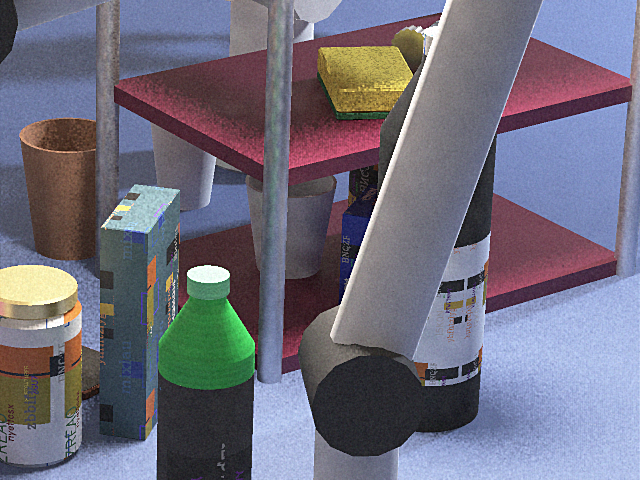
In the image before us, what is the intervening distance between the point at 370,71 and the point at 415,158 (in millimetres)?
498

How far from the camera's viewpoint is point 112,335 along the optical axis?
197.4cm

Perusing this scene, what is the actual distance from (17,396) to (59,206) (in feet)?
1.26

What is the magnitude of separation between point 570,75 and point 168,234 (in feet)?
1.49

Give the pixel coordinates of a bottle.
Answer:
[205, 386]

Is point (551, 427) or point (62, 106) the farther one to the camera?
point (62, 106)

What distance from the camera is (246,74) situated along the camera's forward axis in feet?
7.36

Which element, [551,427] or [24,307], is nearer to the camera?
[24,307]

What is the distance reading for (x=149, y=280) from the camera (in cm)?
195.6

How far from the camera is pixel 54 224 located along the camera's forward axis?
7.525 feet

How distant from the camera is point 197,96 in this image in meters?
2.19

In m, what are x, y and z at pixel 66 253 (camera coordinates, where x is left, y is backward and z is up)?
(0.223, -2.307, -0.012)

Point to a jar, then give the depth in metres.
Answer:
(39,366), 1.919 metres

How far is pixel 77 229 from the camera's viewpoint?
2296 millimetres

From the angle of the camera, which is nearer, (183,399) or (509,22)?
(509,22)

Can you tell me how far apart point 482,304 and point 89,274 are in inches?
16.56

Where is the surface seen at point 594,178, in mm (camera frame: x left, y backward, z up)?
(-265, -2537, 59)

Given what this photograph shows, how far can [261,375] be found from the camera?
2.10m

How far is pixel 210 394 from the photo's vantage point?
1847mm
